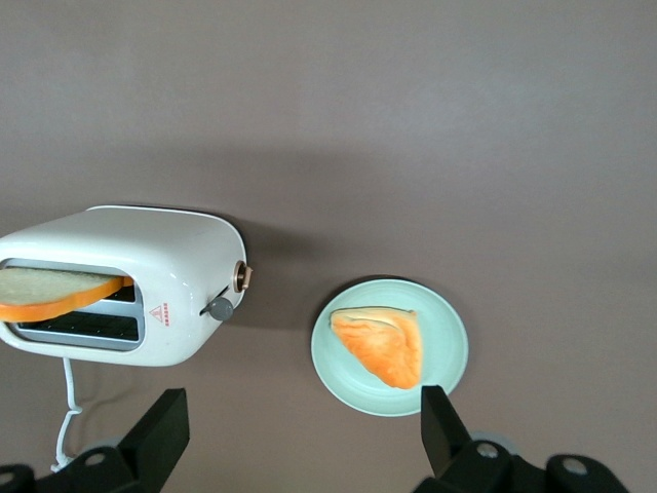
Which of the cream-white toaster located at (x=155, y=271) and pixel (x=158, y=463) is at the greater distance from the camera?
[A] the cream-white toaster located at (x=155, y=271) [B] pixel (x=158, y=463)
A
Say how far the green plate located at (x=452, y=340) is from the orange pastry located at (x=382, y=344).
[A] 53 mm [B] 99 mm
B
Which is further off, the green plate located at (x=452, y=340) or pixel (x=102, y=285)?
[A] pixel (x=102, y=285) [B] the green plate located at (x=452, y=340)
B
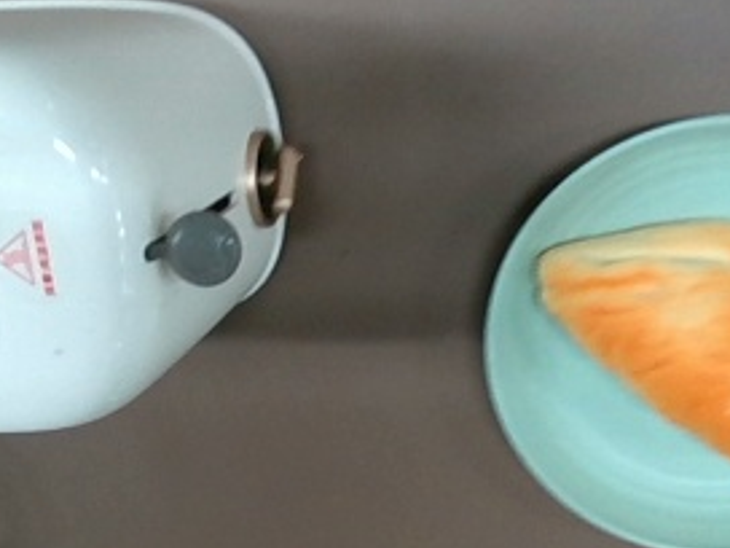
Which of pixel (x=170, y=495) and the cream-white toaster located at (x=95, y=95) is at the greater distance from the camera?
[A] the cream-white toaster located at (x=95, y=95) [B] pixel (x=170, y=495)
B
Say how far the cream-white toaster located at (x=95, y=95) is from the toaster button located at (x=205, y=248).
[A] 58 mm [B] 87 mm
A
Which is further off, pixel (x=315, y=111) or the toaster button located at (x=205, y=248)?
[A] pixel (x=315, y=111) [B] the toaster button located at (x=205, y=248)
A
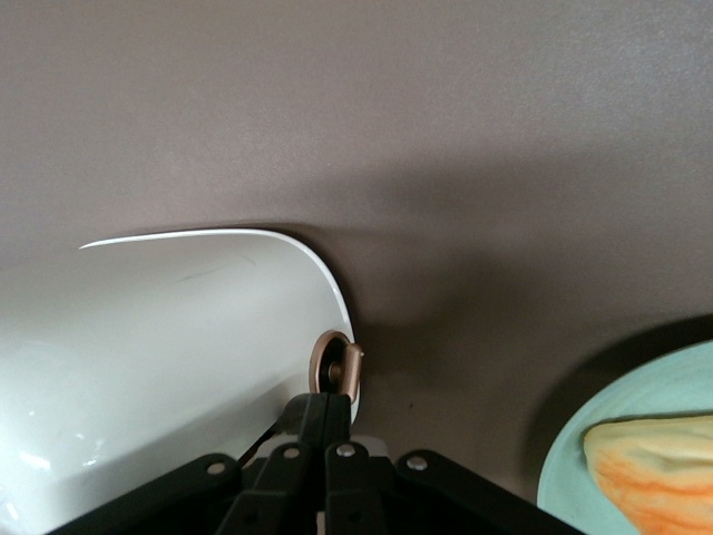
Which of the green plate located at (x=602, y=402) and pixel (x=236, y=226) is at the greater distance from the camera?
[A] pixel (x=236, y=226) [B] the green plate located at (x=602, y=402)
A
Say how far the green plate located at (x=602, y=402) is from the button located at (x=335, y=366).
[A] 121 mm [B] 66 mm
A
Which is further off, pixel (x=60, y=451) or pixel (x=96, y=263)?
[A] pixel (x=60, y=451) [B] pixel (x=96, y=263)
B
